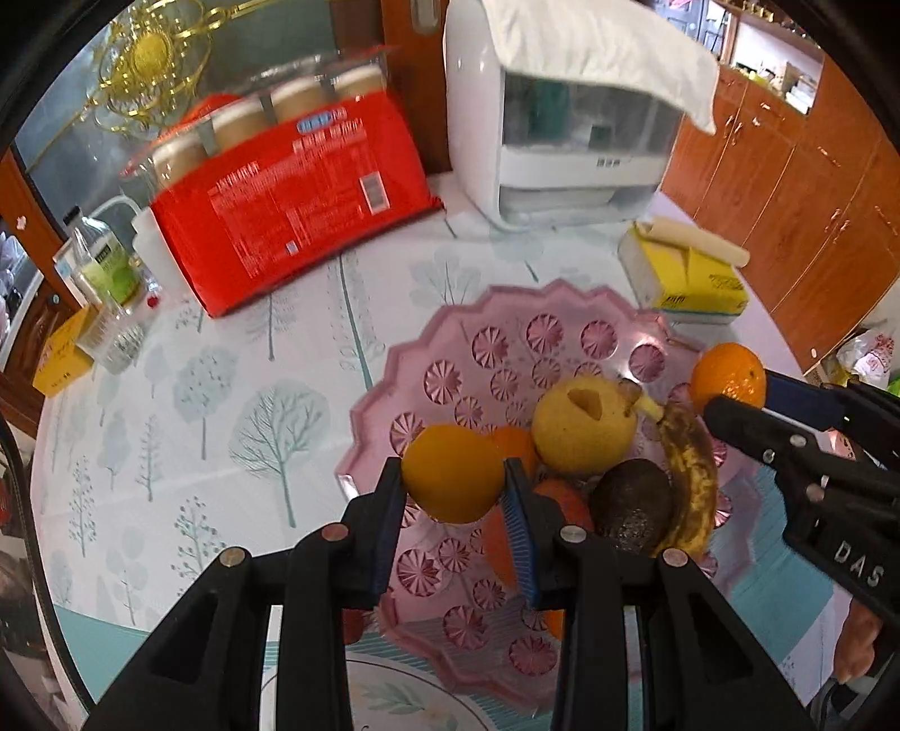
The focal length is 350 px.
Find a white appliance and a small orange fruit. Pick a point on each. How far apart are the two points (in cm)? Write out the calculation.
White appliance: pixel (567, 100), depth ≈ 23.0 cm
Small orange fruit: pixel (513, 440), depth ≈ 20.8 cm
Offset across the image ≈ 30.9 cm
Depth offset = 23.0 - 20.8 = 2.2 cm
Total distance = sqrt(offset across the image^2 + depth offset^2) = sqrt(30.9^2 + 2.2^2) = 31.0 cm
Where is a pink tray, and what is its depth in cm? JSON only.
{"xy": [479, 366], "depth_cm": 24.2}
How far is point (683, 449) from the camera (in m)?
0.181
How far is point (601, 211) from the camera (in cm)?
36.9
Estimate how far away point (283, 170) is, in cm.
25.3
